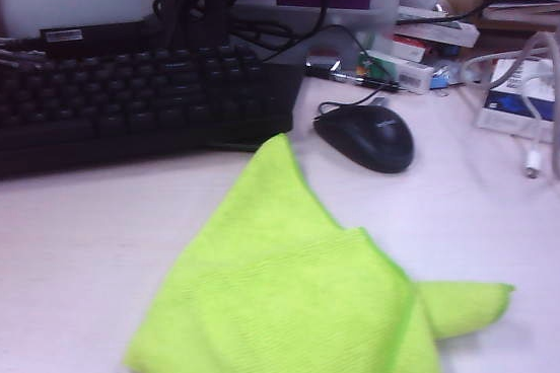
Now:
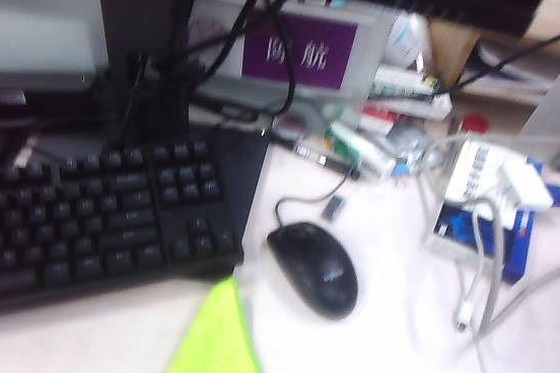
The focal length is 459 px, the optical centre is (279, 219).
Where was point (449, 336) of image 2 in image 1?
[520, 181]
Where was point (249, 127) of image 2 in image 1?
[286, 62]
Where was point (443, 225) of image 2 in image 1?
[493, 103]
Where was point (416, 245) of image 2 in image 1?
[468, 128]
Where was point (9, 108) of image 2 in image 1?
[67, 45]
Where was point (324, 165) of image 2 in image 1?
[362, 85]
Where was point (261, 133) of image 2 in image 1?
[297, 66]
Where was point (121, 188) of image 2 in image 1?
[170, 70]
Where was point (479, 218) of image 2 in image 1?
[529, 97]
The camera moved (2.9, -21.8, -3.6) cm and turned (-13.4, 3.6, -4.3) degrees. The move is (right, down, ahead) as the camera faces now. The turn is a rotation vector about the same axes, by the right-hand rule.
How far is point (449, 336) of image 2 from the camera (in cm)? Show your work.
Same point in image 1: (520, 181)
Lens distortion: small
Corrected for the turn = (520, 181) rotated by (13.4, -3.6, 4.3) degrees = (500, 90)
Disparity in y = 90 - 336 = -246 px
Pixels from centre = 90 - 219 = -129 px
Depth = (focal length * move down - pixels from centre * move ahead) / disparity = (459 * (-21.8) - (-129) * (-3.6)) / (-246) = (-10006.2 - 464.4) / (-246) = -10470.6 / (-246) = 42.6 cm
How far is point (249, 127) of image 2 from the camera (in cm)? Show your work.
Same point in image 1: (286, 62)
Lens distortion: small
Corrected for the turn = (286, 62) rotated by (13.4, -3.6, 4.3) degrees = (274, -71)
Disparity in y = -71 - 127 = -198 px
Pixels from centre = -71 - 219 = -290 px
Depth = (focal length * move down - pixels from centre * move ahead) / disparity = (459 * (-21.8) - (-290) * (-3.6)) / (-198) = (-10006.2 - 1044) / (-198) = -11050.2 / (-198) = 55.8 cm
